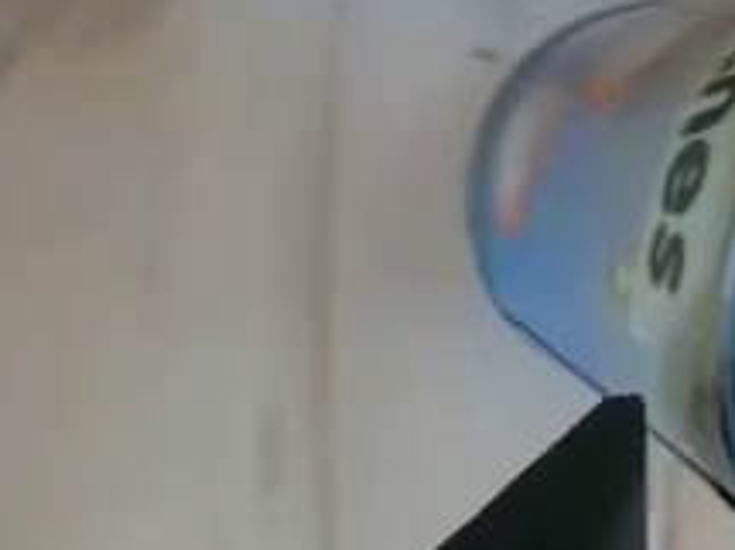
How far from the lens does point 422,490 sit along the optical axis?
183 millimetres

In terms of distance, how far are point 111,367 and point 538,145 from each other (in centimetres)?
7.0

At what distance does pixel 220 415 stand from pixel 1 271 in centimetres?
3.6

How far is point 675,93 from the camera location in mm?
111

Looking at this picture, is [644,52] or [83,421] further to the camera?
[83,421]

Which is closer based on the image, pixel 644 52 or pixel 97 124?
pixel 644 52

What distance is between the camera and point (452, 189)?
0.174m

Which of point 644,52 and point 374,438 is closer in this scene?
point 644,52

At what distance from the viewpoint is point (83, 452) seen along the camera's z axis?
0.575ft

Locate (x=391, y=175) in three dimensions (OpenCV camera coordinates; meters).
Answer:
(0.004, -0.015, 0.172)

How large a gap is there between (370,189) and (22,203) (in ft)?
0.154

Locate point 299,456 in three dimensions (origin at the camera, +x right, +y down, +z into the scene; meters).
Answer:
(-0.009, 0.028, 0.179)

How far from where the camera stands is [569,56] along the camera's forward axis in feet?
0.504

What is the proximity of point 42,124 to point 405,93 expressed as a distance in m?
0.049

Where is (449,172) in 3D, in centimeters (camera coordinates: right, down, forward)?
(1.3, -1.6, 17.3)

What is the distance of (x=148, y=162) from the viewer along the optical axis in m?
0.168

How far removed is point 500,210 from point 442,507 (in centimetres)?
5.3

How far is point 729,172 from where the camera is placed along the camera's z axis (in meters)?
0.094

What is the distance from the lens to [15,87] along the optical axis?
16.5 centimetres

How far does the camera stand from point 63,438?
6.87 inches

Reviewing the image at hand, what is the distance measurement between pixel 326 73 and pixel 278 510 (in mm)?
67
